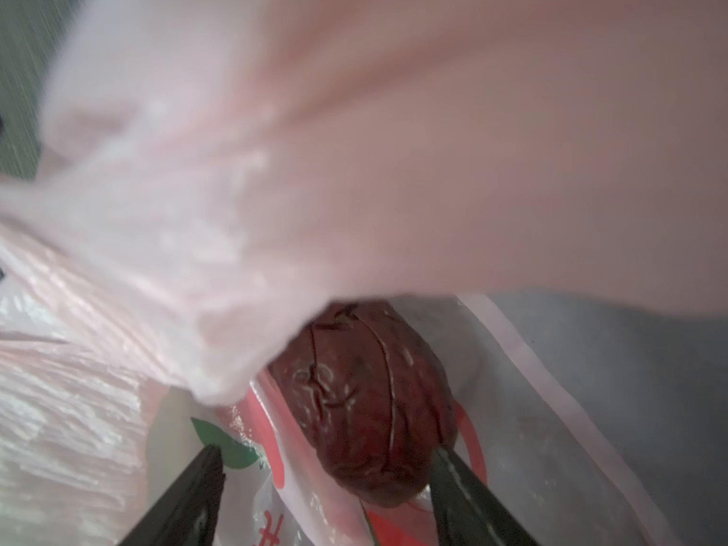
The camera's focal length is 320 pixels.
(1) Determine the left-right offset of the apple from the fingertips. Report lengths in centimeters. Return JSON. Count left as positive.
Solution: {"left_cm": -0.9}
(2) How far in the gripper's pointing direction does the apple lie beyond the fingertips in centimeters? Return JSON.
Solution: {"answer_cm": 1.1}
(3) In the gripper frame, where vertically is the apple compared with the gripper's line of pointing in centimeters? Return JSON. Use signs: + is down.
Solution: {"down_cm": -0.9}
